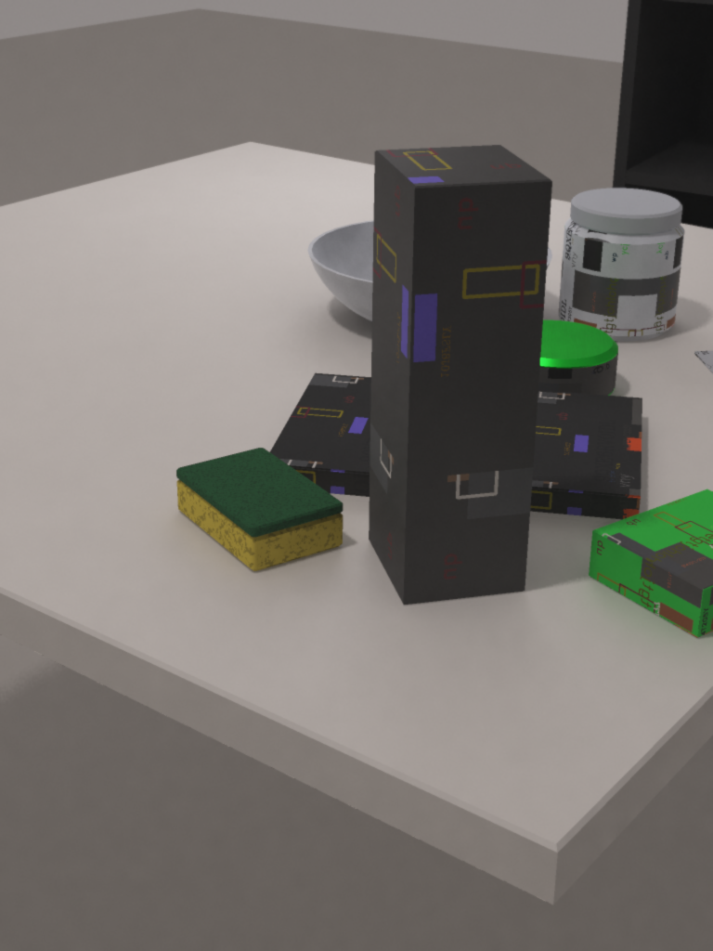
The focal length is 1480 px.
Relative to the camera, the box at (455, 367) sits at a depth of 69.3 cm.
Relative to the camera, the jar at (622, 262) sits at a depth of 106.4 cm.
Relative to the camera, the sponge at (260, 508) sits at a depth of 78.0 cm.
